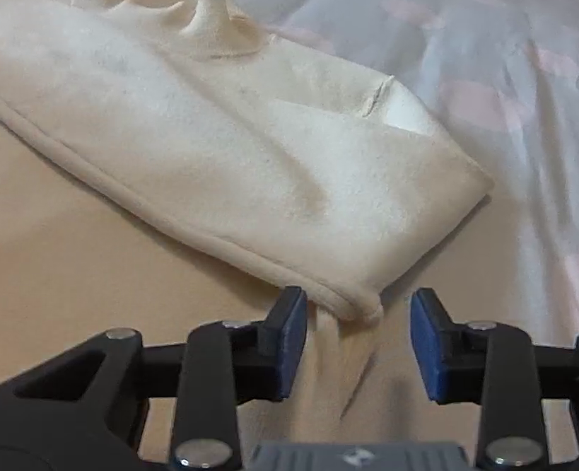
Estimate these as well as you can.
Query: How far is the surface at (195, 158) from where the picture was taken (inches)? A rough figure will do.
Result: 9
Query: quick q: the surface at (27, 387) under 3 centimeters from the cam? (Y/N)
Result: N.
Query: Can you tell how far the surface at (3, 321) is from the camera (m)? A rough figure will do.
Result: 0.17
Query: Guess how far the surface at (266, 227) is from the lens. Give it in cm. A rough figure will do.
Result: 21
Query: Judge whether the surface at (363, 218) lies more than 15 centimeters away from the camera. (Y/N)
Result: Y.
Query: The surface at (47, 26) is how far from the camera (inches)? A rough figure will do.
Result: 12
